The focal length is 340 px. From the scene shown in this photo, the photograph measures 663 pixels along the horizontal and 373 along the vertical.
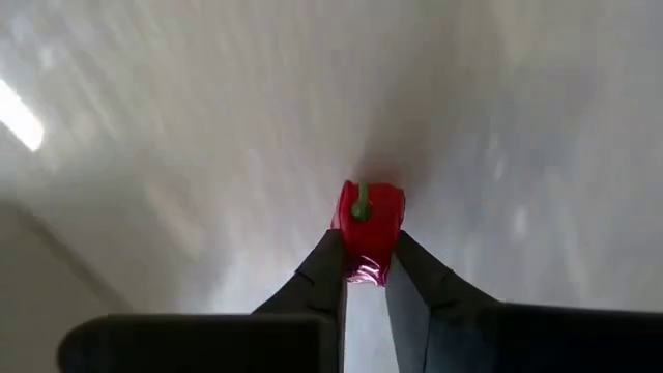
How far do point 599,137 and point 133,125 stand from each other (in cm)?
15.3

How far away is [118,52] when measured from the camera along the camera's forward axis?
108 mm

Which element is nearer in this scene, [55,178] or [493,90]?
[493,90]

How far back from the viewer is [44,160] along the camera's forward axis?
13.7cm

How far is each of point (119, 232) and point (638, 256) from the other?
20.6 centimetres

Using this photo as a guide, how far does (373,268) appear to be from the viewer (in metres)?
0.094

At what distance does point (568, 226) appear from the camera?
11.3 cm

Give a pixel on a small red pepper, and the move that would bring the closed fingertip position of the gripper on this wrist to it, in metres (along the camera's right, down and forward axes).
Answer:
(367, 225), offset (-0.001, -0.009, -0.013)

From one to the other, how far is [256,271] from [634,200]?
5.57 inches

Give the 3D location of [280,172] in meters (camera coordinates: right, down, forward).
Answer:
(-0.019, -0.006, 0.121)

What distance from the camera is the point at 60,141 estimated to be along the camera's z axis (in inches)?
5.13

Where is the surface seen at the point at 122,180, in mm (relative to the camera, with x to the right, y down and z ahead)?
(-86, -4, 136)

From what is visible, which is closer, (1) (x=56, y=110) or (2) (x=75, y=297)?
(1) (x=56, y=110)

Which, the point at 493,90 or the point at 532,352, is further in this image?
the point at 493,90

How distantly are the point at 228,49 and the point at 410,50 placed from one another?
2.13 inches

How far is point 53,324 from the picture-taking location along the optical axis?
0.459 feet

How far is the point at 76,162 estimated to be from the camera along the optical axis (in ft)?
0.441

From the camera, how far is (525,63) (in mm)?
90
